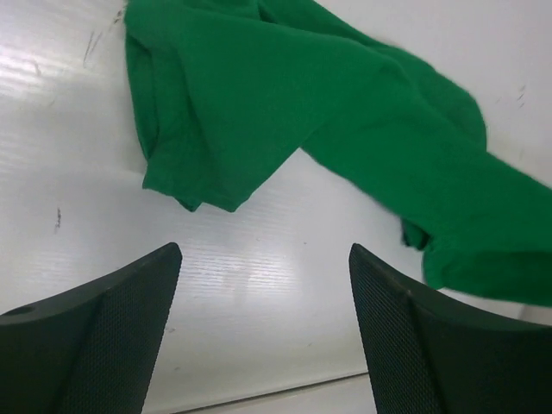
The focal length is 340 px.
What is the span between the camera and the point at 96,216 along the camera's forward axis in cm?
21.9

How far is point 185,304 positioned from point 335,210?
0.160 metres

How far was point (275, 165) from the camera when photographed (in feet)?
0.761

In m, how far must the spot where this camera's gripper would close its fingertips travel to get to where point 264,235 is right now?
0.143

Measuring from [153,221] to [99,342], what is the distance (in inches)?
6.51

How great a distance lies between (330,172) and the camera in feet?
1.028

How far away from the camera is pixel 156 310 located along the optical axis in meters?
0.120

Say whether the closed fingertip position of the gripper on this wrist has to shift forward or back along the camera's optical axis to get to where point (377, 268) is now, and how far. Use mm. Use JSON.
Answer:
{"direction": "back", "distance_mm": 38}

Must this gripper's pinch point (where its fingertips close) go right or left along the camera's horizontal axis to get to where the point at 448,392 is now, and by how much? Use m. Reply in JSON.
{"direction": "right", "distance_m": 0.040}

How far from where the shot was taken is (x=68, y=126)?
0.649 ft

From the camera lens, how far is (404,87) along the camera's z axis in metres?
0.285

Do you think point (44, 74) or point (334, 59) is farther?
point (334, 59)

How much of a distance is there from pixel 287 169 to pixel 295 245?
0.072m

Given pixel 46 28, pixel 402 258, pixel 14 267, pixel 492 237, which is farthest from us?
pixel 402 258

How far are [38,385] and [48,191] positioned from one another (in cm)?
17.1

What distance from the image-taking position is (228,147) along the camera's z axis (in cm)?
21.4

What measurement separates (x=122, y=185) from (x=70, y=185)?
30 millimetres

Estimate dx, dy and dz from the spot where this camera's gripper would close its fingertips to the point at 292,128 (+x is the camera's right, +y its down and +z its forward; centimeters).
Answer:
(1.7, -7.2, 7.9)

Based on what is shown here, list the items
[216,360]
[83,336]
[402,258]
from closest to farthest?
[83,336] < [216,360] < [402,258]

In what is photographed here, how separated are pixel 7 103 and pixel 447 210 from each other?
1.201ft

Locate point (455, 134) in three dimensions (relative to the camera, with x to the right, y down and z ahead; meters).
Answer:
(0.174, -0.074, 0.326)

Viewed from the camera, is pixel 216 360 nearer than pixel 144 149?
No

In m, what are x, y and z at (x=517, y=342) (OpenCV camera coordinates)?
(0.032, 0.018, 0.045)

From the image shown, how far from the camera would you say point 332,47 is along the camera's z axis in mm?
226

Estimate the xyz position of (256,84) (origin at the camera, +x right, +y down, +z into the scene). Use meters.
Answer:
(-0.012, -0.078, 0.209)

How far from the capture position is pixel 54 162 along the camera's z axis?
0.199 m

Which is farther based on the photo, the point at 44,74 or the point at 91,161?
the point at 91,161
